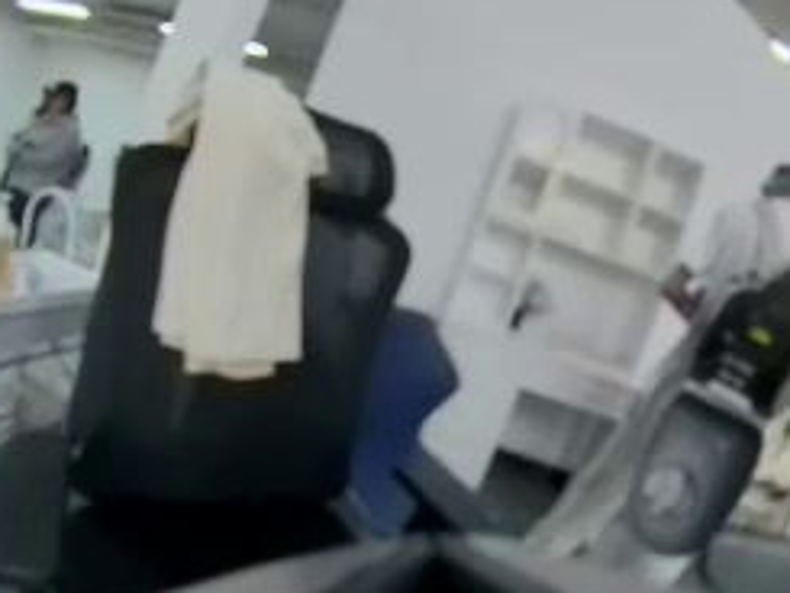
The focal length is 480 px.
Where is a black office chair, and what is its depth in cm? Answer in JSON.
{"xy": [198, 439], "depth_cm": 71.5}
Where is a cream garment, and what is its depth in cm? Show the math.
Position in the image: (240, 220)
Endpoints: (169, 213), (307, 223)
Size in pixels = sqrt((307 - 169)**2 + (223 - 213)**2) = 138 px
True size ~ 20.7 cm
Distance from the camera = focal length * true size / size in pixels = 480 * 20.7 / 138 = 72.0 cm
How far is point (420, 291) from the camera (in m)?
2.514
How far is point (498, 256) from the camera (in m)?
2.390
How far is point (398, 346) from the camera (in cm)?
134.8
